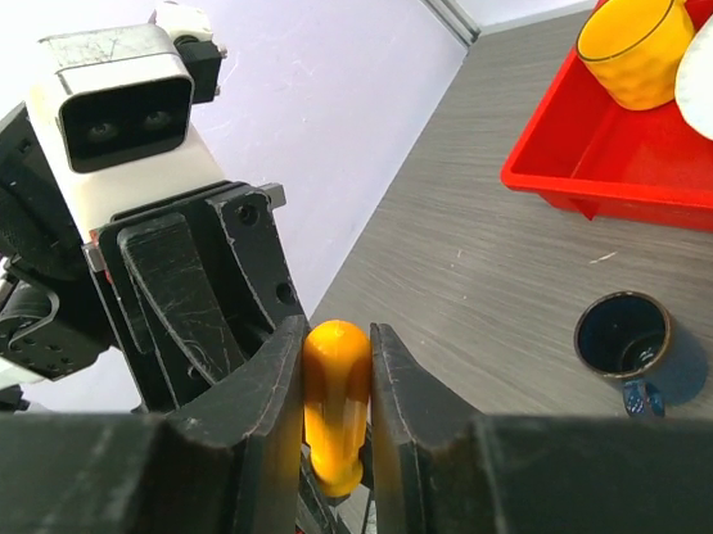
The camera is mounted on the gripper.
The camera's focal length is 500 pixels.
- Is the Euclidean distance from the gripper fingertips to the handle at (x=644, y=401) greater than 10 centimeters? Answer in JSON.
- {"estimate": true}
- Is the blue mug placed to the left of the hand? Answer in JSON.
- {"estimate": false}
- Would the fingertips stop short of the blue mug with the gripper advancing 6 centimeters? Answer in JSON.
- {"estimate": true}
